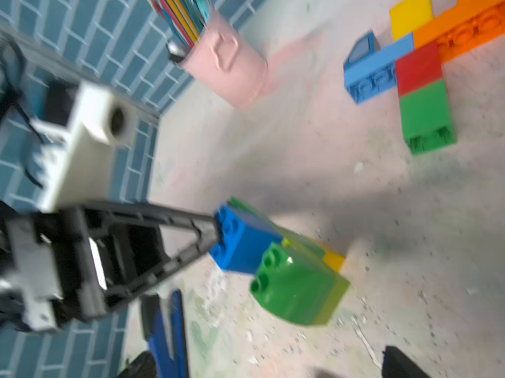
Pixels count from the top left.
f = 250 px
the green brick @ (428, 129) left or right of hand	right
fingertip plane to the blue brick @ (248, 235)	69 mm
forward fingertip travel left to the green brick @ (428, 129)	138 mm
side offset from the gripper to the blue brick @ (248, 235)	left by 10 mm
